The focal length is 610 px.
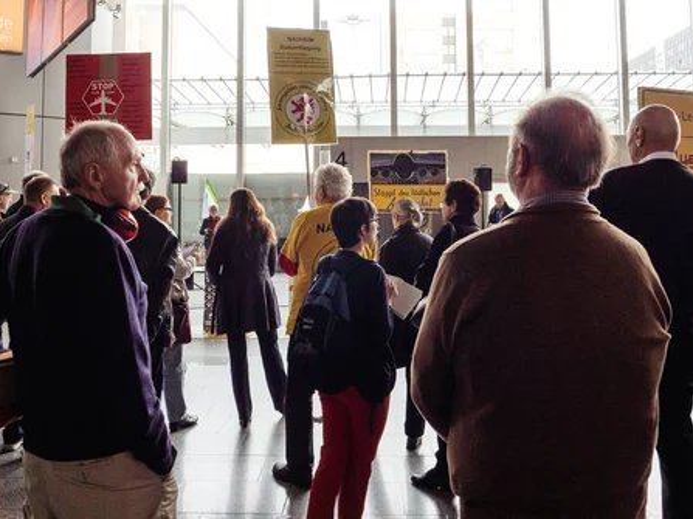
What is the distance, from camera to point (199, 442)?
12.8 ft

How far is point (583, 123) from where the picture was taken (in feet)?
3.80

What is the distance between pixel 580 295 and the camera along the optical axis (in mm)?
1075

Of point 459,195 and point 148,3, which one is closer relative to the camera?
point 459,195

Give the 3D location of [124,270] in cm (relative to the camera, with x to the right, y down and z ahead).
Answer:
(-51, 3, 143)

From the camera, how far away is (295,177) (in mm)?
14041

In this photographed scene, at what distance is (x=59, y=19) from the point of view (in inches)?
249

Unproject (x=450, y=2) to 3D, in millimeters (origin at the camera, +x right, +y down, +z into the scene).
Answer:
(2077, -5141, 12108)

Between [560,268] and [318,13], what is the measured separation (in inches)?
480

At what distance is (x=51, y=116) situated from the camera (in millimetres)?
11764

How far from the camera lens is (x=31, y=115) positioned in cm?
694

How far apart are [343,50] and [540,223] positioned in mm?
12011

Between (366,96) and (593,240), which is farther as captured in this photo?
(366,96)

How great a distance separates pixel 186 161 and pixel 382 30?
249 inches

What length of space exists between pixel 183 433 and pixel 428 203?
3899 millimetres

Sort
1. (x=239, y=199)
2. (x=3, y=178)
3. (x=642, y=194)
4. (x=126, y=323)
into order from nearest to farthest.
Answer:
(x=126, y=323) < (x=642, y=194) < (x=239, y=199) < (x=3, y=178)

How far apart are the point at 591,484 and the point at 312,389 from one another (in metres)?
1.84

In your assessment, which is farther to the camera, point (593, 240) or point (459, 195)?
point (459, 195)

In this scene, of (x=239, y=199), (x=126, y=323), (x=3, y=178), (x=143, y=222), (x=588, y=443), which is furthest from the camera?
(x=3, y=178)

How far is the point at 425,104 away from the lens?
12792mm

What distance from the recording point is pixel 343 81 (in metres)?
12.7

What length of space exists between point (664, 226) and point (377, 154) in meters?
4.91

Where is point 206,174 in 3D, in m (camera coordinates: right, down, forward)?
(-2.95, -1.81, 12.99)
